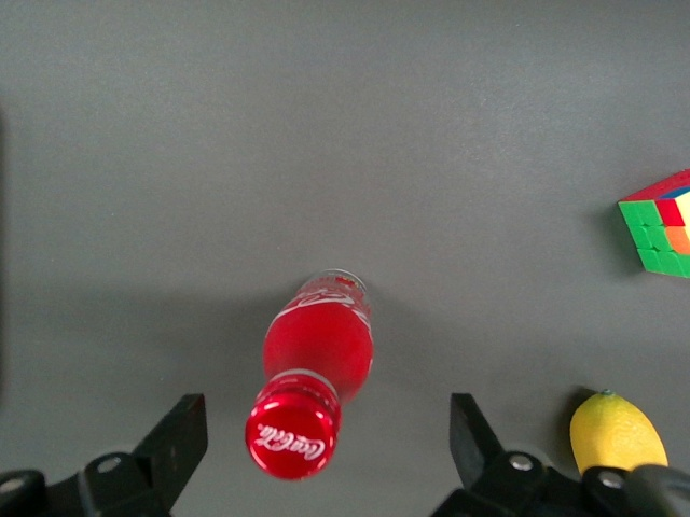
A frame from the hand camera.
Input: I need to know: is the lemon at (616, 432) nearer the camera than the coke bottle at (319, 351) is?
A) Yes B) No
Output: B
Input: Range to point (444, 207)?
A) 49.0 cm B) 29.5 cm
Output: B
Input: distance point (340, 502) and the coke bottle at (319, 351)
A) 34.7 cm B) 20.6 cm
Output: B
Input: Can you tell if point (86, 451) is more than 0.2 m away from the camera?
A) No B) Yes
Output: B
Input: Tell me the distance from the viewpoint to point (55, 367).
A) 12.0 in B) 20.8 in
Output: A
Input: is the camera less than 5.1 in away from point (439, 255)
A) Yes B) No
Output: B
